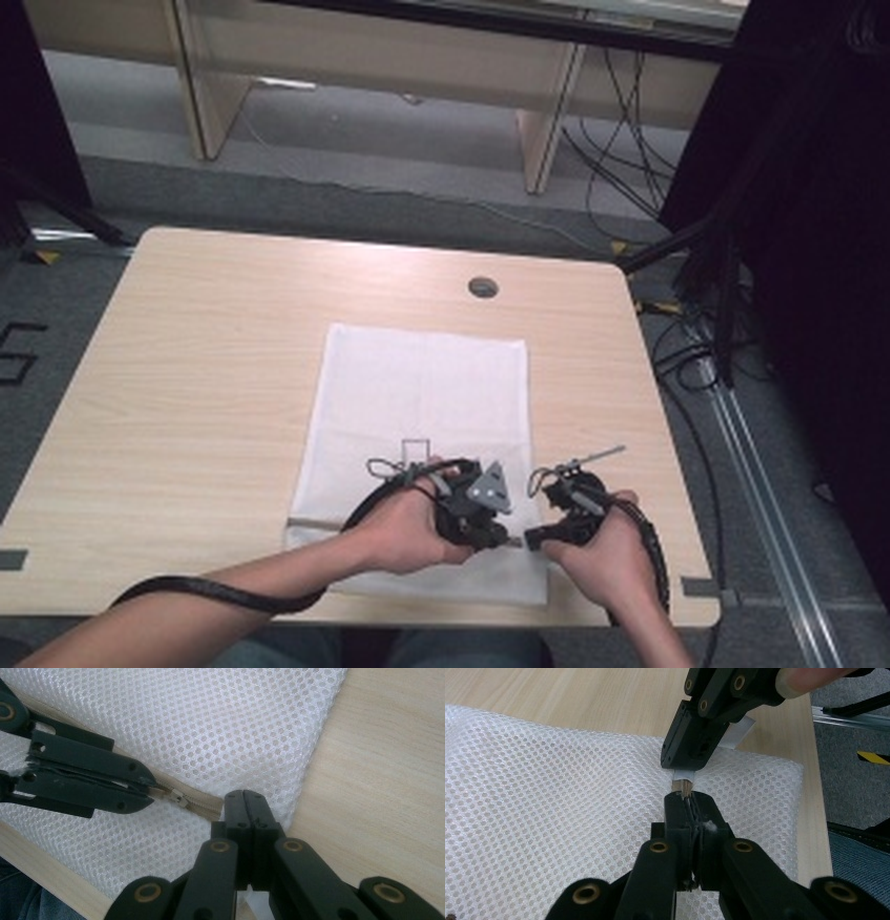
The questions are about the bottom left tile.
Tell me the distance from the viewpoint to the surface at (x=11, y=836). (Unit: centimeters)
About 14.0 centimeters.
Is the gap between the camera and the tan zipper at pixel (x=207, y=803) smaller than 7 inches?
Yep.
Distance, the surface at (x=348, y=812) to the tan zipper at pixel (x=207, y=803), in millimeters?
About 65 millimeters.
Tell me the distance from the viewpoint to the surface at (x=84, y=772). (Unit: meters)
About 0.098 meters.
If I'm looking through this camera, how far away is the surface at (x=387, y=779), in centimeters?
About 9.8 centimeters.
